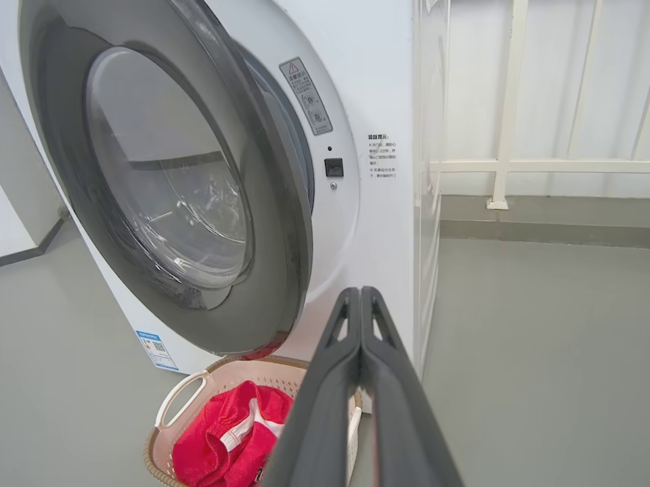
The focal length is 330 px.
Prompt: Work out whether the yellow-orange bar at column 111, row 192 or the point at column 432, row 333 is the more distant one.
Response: No yellow-orange bar in this image.

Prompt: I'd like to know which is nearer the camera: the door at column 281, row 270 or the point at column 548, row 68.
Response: The door at column 281, row 270.

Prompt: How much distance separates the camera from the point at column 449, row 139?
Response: Approx. 1065 mm.

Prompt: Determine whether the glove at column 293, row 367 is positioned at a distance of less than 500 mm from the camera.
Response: Glove not visible.

